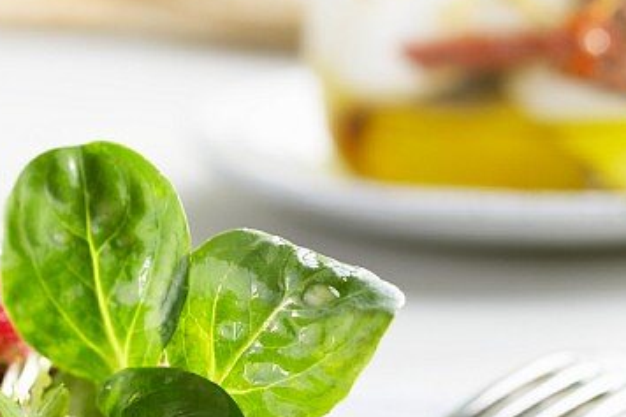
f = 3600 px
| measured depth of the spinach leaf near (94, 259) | 22.9 in |
